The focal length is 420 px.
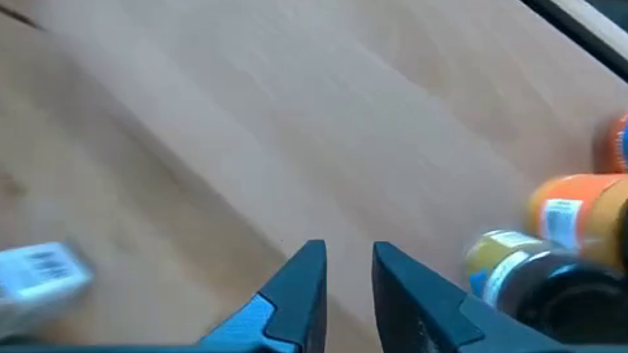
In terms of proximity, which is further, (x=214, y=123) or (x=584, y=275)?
(x=214, y=123)

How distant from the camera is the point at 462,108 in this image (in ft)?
0.773

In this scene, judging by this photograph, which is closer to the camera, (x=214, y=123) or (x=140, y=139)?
(x=214, y=123)

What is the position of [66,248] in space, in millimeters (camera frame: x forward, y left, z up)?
(317, 189, -55)

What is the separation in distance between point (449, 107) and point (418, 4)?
0.201 feet

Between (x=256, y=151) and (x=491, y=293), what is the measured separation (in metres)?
0.150

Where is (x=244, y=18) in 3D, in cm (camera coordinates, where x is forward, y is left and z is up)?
(25.6, 4.2, 9.6)

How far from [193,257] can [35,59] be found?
20.3 centimetres

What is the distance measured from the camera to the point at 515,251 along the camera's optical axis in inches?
7.35

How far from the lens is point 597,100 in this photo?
0.224 meters

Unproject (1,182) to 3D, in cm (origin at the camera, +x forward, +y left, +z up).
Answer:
(33.3, 25.2, -0.5)

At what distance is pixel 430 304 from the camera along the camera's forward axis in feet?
0.230

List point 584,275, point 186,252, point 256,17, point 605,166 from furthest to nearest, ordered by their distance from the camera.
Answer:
point 186,252 → point 256,17 → point 605,166 → point 584,275

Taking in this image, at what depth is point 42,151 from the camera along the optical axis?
328mm

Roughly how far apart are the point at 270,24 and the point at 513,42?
139 millimetres

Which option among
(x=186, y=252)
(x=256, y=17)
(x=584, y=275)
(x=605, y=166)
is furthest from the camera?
(x=186, y=252)

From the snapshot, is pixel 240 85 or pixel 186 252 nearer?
pixel 240 85

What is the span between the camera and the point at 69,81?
12.81 inches

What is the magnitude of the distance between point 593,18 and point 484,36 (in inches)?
3.24

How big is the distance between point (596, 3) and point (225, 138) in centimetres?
24.9

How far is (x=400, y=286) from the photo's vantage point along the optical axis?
3.15 inches

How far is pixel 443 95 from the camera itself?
237mm

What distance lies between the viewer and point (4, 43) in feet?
1.098
